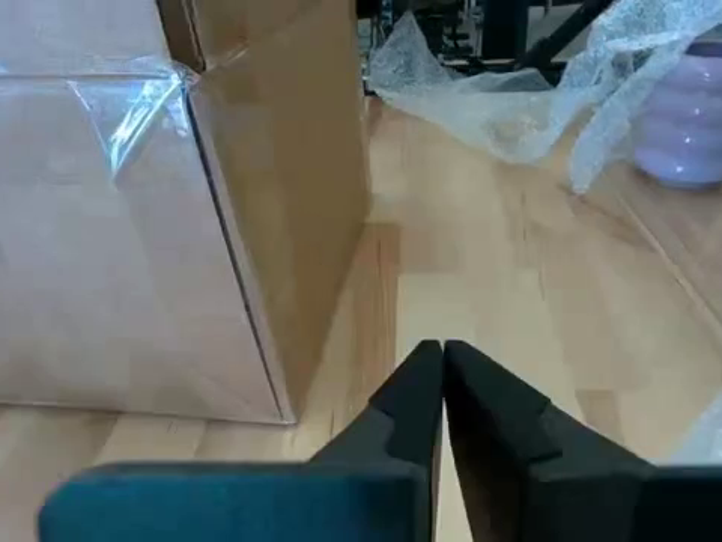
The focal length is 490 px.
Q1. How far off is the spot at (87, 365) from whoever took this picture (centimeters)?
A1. 22.3

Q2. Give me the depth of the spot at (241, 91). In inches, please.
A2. 6.8

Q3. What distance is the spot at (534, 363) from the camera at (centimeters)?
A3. 24.4

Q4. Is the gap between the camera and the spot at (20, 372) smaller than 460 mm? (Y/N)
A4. Y.

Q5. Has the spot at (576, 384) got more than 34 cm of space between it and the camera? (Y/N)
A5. N.

